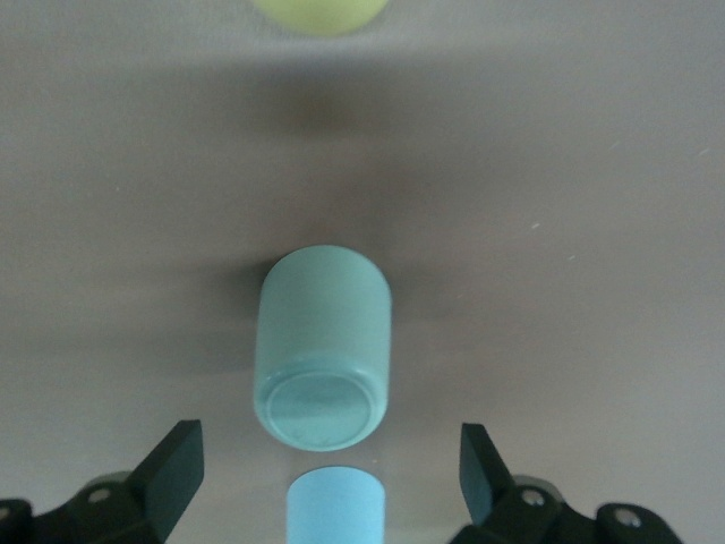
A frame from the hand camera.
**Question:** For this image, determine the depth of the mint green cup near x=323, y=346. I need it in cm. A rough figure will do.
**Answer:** Roughly 18 centimetres from the viewpoint.

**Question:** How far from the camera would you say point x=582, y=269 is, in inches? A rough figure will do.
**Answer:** 10 inches.

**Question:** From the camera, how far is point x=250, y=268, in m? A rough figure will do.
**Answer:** Depth: 0.24 metres.

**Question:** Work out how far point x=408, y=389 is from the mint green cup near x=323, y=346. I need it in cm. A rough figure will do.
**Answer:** approx 13 centimetres

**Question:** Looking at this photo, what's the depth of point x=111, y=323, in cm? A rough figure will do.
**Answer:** 25 centimetres.

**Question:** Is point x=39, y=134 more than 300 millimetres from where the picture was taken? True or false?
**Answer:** false

